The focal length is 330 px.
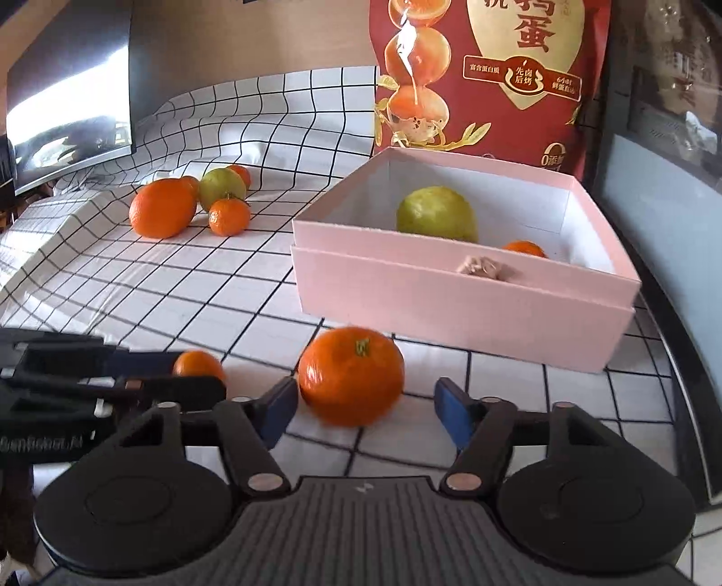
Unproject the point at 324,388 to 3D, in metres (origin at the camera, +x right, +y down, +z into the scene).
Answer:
(-0.015, 0.033, 0.124)

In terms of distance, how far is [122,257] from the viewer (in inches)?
12.21

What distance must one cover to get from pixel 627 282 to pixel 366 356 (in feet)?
0.445

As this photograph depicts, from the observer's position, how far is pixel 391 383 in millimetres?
128

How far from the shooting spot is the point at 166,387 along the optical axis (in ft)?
0.407

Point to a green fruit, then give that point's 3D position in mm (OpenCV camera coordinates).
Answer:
[437, 214], at (51, -62, 228)

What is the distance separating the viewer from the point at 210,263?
0.285 meters

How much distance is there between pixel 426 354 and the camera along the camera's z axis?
0.192m

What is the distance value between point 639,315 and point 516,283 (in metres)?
0.157

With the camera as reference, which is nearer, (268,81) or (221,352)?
(221,352)

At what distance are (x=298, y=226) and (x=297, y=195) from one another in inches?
9.66

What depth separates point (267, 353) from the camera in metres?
0.196

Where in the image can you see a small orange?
(524,248)

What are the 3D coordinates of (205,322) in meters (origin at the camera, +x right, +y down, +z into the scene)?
(-0.113, 0.014, 0.220)

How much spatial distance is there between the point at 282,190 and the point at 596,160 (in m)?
0.394

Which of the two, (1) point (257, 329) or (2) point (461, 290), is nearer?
(2) point (461, 290)

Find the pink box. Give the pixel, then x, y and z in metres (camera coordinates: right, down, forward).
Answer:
(451, 297), at (0.046, -0.003, 0.174)

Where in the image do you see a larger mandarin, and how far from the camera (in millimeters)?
[352,376], 124 millimeters

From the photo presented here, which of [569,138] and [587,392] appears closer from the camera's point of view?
[587,392]

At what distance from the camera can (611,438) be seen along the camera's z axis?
6.3 centimetres

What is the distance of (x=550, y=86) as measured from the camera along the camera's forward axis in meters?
0.230
